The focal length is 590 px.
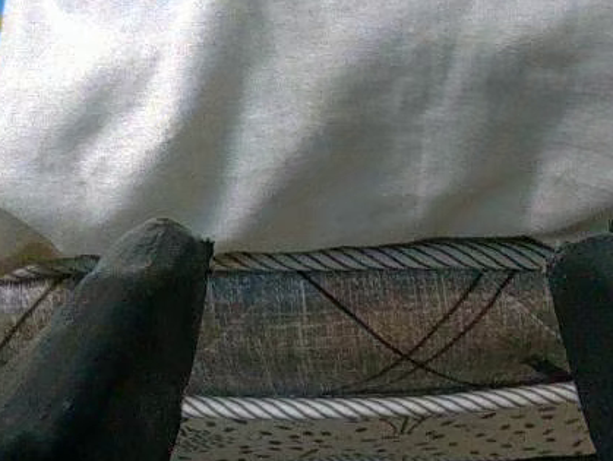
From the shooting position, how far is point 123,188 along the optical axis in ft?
0.50

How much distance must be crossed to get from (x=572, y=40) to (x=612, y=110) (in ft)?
0.07

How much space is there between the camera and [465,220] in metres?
0.17

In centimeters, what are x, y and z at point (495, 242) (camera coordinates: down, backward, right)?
(0.4, -18.4, 5.9)

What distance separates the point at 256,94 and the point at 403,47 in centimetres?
3.5

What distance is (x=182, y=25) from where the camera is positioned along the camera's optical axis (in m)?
0.14

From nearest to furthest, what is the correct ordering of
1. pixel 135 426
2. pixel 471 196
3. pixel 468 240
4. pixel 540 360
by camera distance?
1. pixel 135 426
2. pixel 471 196
3. pixel 468 240
4. pixel 540 360

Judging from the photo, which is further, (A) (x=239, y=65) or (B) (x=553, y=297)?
(A) (x=239, y=65)

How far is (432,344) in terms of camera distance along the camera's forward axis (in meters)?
0.21

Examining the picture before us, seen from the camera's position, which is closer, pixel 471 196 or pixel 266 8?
pixel 266 8

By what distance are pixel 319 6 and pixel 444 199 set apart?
0.06m

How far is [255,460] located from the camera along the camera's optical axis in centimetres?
32.5

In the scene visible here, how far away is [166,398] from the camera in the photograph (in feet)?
0.27

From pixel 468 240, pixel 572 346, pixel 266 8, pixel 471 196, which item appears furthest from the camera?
pixel 468 240

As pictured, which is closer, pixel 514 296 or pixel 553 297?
pixel 553 297

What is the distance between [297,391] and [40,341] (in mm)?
175

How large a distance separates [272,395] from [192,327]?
14.9 centimetres

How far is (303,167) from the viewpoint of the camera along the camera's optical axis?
152 millimetres

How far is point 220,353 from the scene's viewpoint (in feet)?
0.70

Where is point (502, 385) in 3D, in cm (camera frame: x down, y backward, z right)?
(6.2, -23.4, 7.8)

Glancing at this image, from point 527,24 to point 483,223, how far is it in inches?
2.41

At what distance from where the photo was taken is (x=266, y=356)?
0.21 m

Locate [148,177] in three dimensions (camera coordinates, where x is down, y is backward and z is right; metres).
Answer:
(-0.013, -0.151, -0.039)
